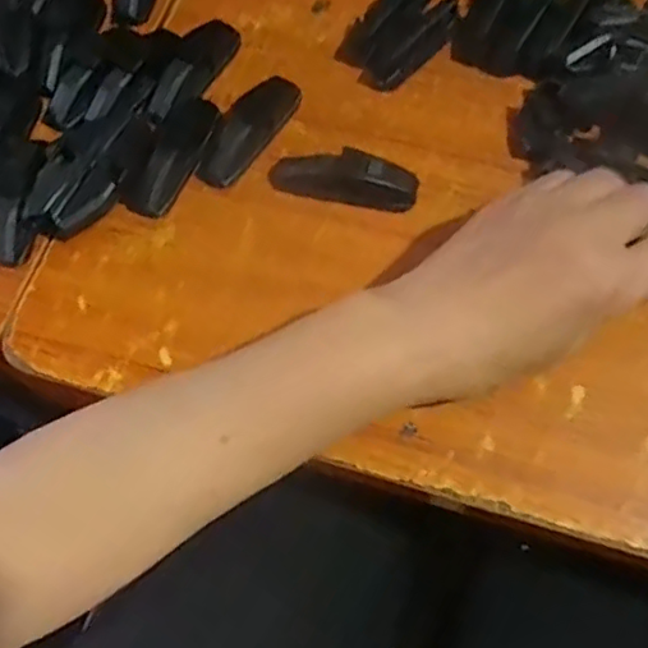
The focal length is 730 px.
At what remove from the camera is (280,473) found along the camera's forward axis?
306 mm

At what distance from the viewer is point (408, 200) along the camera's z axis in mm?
377

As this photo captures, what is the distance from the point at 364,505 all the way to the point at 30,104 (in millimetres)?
302

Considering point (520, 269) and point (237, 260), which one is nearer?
point (520, 269)

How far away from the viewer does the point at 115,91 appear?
398mm

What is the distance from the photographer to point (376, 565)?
0.443 m

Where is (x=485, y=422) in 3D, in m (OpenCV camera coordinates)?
(0.075, 0.045, 0.338)

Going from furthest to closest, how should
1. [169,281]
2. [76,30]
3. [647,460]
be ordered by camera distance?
1. [76,30]
2. [169,281]
3. [647,460]

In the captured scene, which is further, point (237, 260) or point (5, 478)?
point (237, 260)

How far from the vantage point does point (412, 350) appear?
11.70 inches

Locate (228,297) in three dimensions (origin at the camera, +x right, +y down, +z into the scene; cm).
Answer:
(-4.8, -1.3, 36.5)

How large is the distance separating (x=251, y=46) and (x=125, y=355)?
0.667ft

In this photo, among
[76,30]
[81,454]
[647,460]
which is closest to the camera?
[81,454]

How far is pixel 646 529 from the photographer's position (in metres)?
0.318

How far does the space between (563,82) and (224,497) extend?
0.279m

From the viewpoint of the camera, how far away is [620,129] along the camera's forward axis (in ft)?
1.251

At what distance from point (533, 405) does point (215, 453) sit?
15.0 centimetres

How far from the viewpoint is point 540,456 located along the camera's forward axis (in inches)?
13.08

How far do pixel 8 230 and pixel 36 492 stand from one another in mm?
150

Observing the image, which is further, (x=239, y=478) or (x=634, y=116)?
(x=634, y=116)

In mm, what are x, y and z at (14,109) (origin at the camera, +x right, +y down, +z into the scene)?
(-171, -119, 400)

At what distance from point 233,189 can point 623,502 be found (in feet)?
0.810

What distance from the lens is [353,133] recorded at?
1.334 feet
